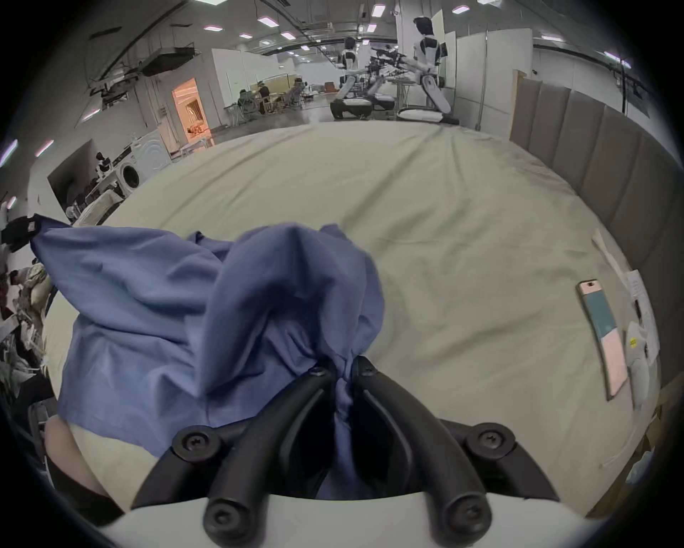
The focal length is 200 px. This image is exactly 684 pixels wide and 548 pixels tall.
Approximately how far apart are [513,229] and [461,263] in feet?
0.416

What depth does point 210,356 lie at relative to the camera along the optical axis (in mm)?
95

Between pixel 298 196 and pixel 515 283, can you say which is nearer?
pixel 515 283

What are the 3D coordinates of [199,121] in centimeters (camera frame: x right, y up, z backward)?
(-503.8, 542.6, -464.2)

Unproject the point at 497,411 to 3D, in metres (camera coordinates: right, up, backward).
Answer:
(0.112, -0.098, -0.094)

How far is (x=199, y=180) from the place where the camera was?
16.03 inches

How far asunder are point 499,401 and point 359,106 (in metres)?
3.836

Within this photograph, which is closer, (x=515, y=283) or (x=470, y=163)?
(x=515, y=283)

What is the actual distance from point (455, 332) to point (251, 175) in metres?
0.423

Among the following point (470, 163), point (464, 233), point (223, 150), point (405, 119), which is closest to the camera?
point (464, 233)

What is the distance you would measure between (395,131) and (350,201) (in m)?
0.460

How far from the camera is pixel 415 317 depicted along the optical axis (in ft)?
0.487

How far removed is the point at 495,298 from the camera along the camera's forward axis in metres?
0.151

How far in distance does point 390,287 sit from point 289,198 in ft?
0.643

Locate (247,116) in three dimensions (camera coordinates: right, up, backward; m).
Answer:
(-2.954, 4.970, -4.673)

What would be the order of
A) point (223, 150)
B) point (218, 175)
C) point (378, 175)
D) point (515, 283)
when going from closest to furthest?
1. point (515, 283)
2. point (378, 175)
3. point (218, 175)
4. point (223, 150)

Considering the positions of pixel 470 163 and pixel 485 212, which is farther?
pixel 470 163

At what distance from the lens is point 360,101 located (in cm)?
260.1

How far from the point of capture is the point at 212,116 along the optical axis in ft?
14.704

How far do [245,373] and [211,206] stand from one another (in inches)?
12.13

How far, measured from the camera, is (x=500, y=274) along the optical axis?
16.5 cm

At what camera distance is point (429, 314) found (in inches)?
5.87

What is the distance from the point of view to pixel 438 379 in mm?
118
